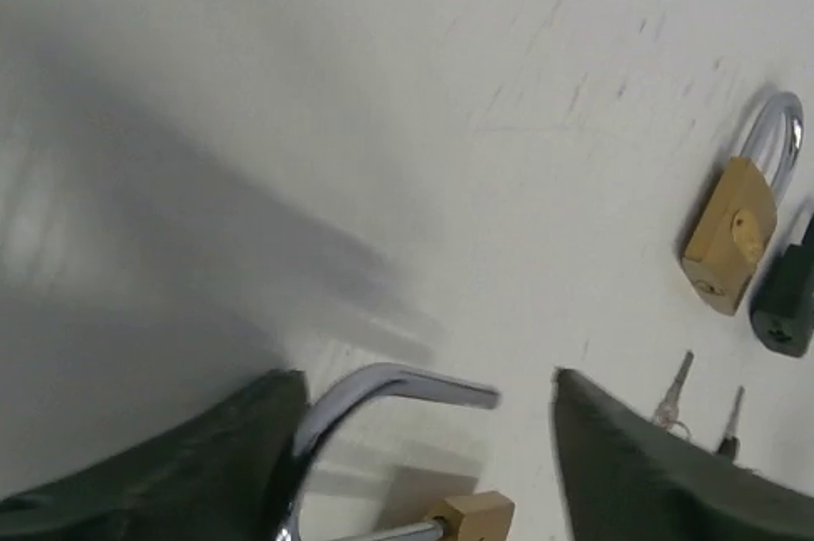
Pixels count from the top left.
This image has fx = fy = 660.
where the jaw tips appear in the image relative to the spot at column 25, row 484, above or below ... Above.
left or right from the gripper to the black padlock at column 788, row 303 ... Right.
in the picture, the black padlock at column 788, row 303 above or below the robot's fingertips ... Above.
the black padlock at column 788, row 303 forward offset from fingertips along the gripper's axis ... 15.0 centimeters.
